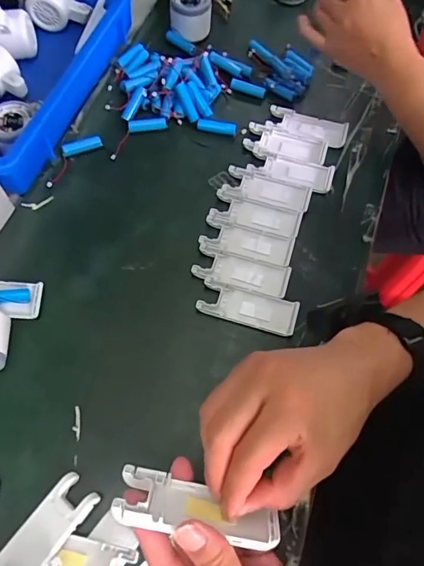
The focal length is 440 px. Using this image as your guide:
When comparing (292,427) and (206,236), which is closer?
(292,427)

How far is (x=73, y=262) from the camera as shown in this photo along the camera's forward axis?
0.502 metres

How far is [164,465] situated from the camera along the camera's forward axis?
416 millimetres

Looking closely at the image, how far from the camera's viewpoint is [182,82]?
569 millimetres

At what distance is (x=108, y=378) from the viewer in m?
0.454

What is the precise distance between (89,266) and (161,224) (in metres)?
0.100

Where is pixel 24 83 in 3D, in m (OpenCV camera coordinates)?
(-0.242, -0.257, 0.570)

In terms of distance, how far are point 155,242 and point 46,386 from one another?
7.79 inches

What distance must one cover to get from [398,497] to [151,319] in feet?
0.940

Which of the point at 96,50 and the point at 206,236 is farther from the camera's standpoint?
the point at 96,50

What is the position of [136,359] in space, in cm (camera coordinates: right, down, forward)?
(-7.9, 8.0, 46.6)

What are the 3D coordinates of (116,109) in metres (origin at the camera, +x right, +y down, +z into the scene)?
(-0.127, -0.230, 0.588)

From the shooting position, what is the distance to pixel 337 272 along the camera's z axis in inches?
20.00

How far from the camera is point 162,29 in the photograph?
0.693 m

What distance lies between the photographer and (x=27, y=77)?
59.6cm

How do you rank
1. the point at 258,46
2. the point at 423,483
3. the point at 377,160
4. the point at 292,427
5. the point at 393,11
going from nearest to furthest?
the point at 292,427 → the point at 423,483 → the point at 393,11 → the point at 377,160 → the point at 258,46

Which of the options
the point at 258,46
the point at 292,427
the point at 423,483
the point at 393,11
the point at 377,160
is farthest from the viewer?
the point at 258,46

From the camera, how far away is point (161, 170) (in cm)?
57.0

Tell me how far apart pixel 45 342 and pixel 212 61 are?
1.455 feet

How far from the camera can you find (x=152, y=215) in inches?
21.34

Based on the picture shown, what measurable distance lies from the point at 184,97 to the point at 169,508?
1.590 ft

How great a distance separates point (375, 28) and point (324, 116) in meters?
0.137

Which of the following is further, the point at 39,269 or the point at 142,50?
the point at 142,50
